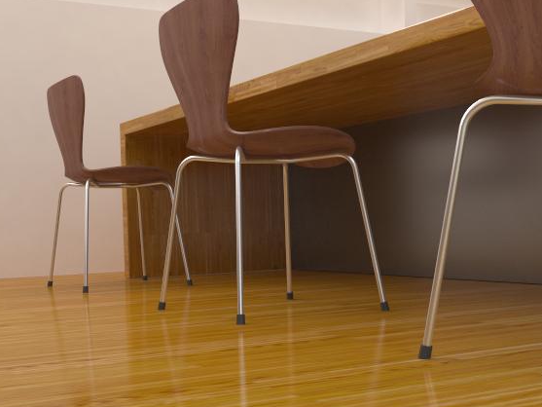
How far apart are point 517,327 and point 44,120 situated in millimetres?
2733

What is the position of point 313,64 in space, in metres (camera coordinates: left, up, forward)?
(-0.11, 0.35, 2.17)

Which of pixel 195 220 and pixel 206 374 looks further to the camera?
pixel 195 220

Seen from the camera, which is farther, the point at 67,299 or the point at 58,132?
the point at 58,132

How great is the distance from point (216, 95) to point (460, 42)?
518 mm

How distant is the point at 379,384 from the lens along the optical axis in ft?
3.40

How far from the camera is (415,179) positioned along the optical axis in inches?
117

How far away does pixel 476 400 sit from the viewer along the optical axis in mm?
927

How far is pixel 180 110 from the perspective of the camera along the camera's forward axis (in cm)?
289

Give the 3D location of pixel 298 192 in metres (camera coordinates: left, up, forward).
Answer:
(-0.11, 0.05, 3.63)

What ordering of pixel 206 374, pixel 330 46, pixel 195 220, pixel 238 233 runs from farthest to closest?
pixel 330 46, pixel 195 220, pixel 238 233, pixel 206 374

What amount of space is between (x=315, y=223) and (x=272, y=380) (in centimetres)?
244

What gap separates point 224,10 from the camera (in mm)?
1765

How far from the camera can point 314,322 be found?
170 cm

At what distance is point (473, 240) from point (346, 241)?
70 cm

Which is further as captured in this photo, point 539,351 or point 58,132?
point 58,132

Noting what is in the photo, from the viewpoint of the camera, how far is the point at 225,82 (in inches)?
71.1

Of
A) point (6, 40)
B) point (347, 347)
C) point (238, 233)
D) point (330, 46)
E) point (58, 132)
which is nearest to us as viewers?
point (347, 347)

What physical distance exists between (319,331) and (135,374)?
484 mm

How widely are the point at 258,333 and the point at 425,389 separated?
600 millimetres

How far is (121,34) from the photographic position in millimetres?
3978

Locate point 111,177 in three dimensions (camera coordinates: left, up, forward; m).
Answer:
(0.52, 0.08, 2.82)

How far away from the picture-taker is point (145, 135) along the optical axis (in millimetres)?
3395
